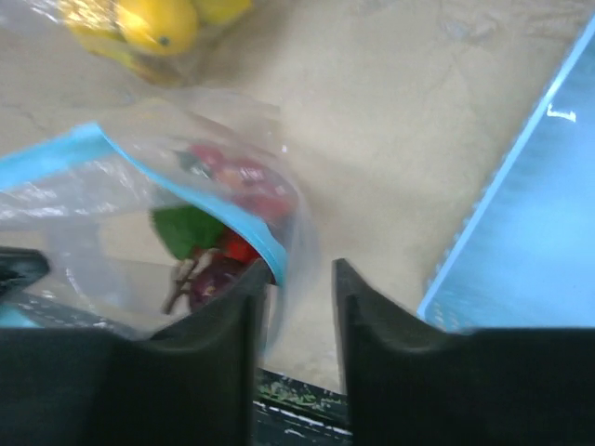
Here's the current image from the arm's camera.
Prompt: The bag at column 162, row 39 — depth in mm? Roughly is fine. Write numbers in words.
Response: two hundred eighty-eight millimetres

Prompt: The gripper needs to line up with the bag at column 162, row 39; what side-to-side move does that take in mm? Roughly is fine. Write numbers in words.
Response: left: one hundred eleven millimetres

